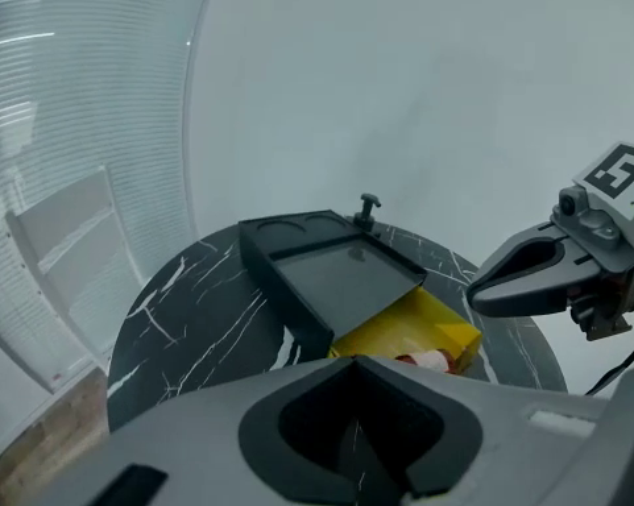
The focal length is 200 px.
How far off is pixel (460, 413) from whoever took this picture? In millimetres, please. Roughly 40 millimetres from the viewpoint.
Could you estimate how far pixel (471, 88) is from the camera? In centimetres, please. Looks like 38.5 centimetres.
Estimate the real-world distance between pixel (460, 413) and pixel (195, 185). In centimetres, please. It comes to 123.4 centimetres.
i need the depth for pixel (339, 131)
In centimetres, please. It's about 63.1 centimetres away.
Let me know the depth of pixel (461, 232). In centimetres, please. 56.9 centimetres, roughly.
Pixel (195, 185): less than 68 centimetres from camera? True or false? False
